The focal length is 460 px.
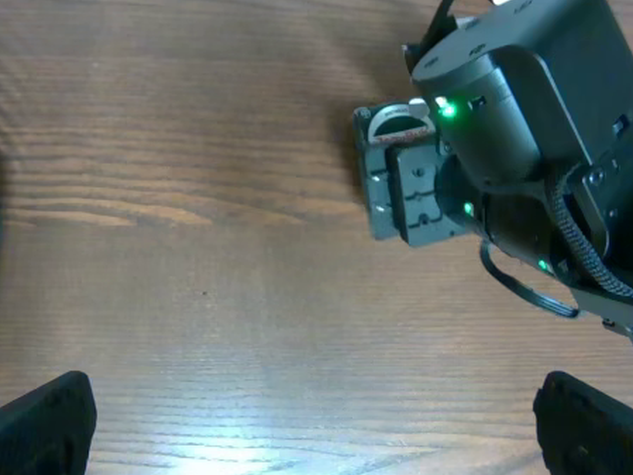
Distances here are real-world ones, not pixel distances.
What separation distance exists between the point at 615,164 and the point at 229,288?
273mm

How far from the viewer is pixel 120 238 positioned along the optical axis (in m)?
0.36

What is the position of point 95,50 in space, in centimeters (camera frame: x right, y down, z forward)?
(-18.8, -15.9, 38.4)

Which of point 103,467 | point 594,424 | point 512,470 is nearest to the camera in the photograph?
point 594,424

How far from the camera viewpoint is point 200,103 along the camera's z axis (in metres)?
0.39

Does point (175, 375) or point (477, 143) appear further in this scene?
point (175, 375)

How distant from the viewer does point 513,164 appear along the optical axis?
0.18 meters

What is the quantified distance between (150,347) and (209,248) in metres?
0.09

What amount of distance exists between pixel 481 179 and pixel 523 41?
62 millimetres

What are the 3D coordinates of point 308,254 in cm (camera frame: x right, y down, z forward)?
(-0.7, 1.4, 37.2)

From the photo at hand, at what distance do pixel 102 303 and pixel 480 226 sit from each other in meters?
0.28

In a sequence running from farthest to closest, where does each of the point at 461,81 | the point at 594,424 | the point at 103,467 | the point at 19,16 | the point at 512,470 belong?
the point at 19,16, the point at 512,470, the point at 103,467, the point at 461,81, the point at 594,424

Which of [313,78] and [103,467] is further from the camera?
[313,78]

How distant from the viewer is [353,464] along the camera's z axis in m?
0.35

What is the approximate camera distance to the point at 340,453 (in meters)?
0.35

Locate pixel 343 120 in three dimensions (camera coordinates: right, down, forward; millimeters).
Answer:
(23, -100, 394)

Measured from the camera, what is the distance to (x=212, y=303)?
14.11 inches

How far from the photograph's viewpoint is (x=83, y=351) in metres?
0.34

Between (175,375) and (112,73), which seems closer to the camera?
(175,375)

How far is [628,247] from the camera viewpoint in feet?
0.55

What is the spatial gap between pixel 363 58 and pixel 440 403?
29.9cm

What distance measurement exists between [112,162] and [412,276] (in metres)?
0.26

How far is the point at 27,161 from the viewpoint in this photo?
0.36 metres
